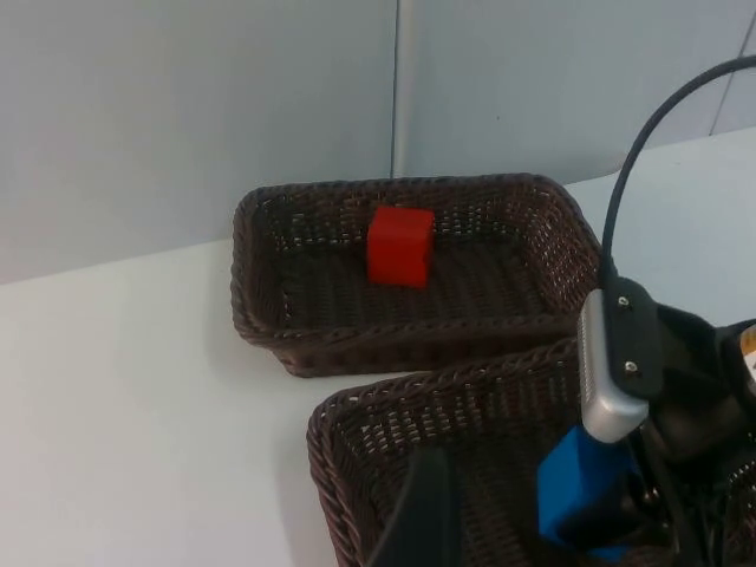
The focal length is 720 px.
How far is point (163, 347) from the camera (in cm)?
58.8
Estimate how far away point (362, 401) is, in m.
0.47
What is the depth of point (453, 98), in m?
0.67
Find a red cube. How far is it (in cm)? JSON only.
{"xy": [399, 235], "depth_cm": 59.0}
